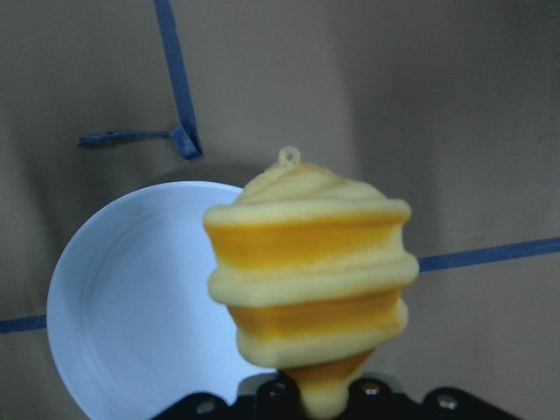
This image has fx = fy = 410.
Compute the norm of the vector from point (111, 290) to point (310, 71). Give it in inches. Just the number.
Answer: 7.6
point (52, 269) further from lens than point (310, 71)
Reply YES or NO.
Answer: YES
Could you work out the distance between point (26, 150) and point (52, 269) in inches? Just the number.
Answer: 3.2
What distance separates point (492, 370) from the camera in inches? Just the number.
Answer: 10.8
What's the range from the camera to point (26, 150) in inches? Just the number.
Answer: 10.3
